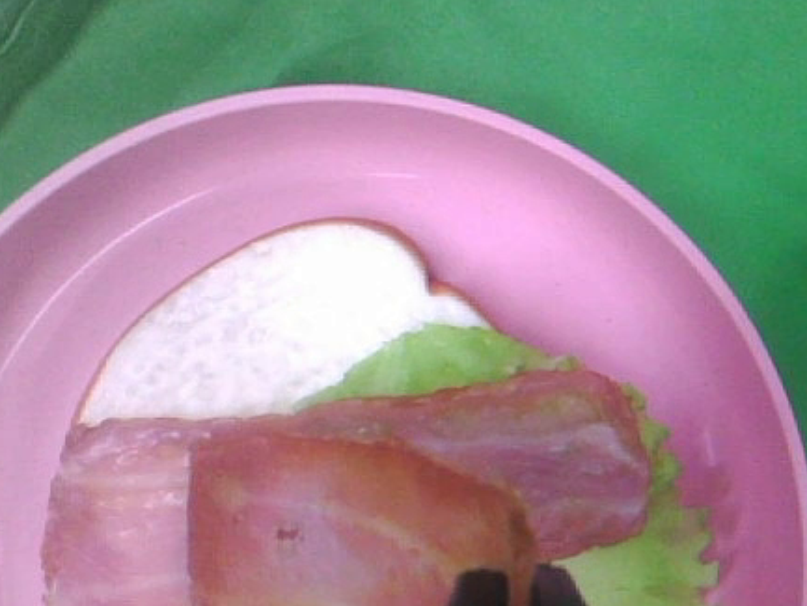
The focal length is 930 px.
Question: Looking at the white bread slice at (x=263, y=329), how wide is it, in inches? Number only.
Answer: 1.4

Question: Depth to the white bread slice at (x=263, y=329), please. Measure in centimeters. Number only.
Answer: 20.7

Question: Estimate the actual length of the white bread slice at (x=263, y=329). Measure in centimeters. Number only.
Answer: 8.1

